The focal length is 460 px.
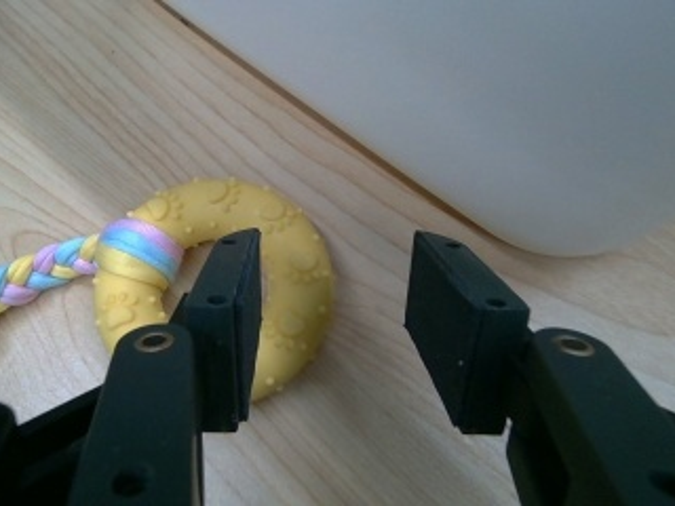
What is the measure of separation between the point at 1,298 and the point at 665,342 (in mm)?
204

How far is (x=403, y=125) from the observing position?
0.432 ft

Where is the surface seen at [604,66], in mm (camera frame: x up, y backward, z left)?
(33, -84, -46)

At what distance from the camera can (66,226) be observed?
0.499 ft

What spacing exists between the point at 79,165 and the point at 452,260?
0.141 m

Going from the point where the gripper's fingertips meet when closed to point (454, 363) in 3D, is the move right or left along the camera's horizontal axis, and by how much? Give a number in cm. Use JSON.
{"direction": "right", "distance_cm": 2.2}

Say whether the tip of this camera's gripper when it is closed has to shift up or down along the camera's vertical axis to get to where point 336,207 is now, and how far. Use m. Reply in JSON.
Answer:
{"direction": "up", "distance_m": 0.024}

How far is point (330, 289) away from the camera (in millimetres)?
139

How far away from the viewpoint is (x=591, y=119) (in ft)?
0.309

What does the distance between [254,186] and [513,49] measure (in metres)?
0.085

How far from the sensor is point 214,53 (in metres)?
0.183

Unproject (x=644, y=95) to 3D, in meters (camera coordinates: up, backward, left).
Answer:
(0.028, -0.085, -0.054)

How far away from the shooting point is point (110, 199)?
15.7 cm

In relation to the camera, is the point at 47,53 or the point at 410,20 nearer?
the point at 410,20

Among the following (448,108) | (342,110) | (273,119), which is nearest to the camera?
(448,108)

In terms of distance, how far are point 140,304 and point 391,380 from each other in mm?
75

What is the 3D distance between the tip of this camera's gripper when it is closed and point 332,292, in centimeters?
2.8

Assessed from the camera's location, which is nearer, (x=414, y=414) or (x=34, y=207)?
(x=414, y=414)

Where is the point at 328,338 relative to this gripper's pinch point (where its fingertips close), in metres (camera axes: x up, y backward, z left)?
(-0.018, -0.028, 0.002)

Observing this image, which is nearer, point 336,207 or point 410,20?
point 410,20

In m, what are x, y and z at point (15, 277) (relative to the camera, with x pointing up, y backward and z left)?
(-0.008, -0.137, 0.103)

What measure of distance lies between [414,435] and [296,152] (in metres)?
0.102

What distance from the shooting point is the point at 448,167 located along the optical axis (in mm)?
133

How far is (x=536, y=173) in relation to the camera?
0.115 m

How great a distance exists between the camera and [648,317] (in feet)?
0.482

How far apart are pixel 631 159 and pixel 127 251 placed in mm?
120

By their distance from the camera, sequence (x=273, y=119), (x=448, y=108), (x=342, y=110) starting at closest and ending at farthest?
(x=448, y=108) < (x=342, y=110) < (x=273, y=119)
